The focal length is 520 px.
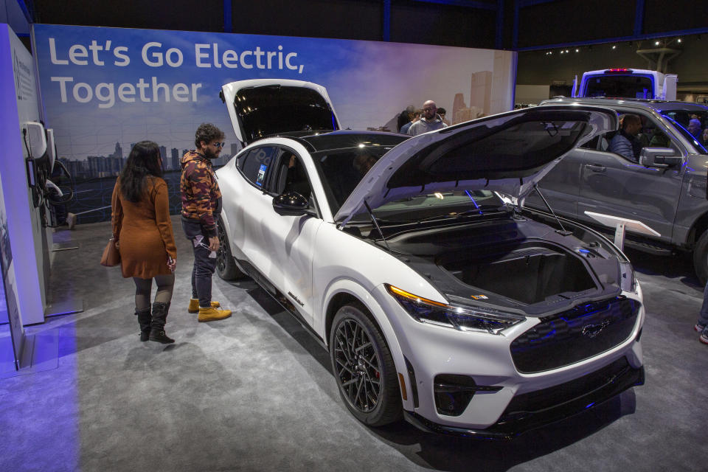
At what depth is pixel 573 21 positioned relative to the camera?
1111cm

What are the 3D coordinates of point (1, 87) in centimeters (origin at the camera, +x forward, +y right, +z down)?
(385, -261, -110)

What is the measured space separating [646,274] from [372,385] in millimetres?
4087

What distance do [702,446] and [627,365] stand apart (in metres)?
0.58

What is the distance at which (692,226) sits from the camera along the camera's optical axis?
16.7 ft

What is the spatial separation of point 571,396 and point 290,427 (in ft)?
4.94

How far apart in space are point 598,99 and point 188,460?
588 cm

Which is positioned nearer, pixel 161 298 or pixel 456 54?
pixel 161 298

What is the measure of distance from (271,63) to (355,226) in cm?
655

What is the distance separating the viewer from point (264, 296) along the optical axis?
16.0 ft

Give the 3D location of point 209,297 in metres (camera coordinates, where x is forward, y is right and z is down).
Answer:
(4.39, -1.21, 0.52)

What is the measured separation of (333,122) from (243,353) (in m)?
3.92

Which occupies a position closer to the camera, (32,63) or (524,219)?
(524,219)

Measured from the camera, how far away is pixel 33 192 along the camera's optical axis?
4578 millimetres

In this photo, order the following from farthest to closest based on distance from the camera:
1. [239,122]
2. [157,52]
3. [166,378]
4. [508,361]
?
[157,52] → [239,122] → [166,378] → [508,361]

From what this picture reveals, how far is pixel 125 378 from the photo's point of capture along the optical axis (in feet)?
11.4

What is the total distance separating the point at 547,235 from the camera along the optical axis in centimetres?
341

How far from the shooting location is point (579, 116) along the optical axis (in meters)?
2.88

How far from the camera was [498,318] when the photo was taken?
7.77 ft

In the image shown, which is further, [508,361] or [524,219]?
[524,219]

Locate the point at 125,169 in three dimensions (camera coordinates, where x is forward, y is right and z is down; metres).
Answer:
(3.53, -1.54, -0.45)

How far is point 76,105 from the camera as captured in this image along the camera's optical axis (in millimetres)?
7543

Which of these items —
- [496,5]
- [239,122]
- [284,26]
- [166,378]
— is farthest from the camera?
[496,5]
